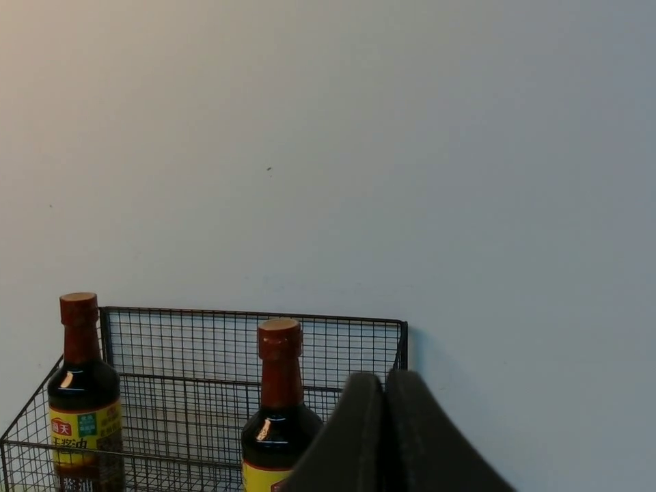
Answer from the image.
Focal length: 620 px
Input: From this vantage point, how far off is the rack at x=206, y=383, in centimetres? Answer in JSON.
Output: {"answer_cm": 72}
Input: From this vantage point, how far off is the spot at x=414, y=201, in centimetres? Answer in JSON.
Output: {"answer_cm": 62}
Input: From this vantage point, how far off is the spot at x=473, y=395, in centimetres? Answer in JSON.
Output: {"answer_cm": 64}
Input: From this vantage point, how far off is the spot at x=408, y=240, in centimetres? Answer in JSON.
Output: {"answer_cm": 63}
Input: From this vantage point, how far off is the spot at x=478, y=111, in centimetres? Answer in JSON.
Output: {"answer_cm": 59}
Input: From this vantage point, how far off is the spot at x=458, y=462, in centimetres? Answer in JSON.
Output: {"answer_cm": 8}
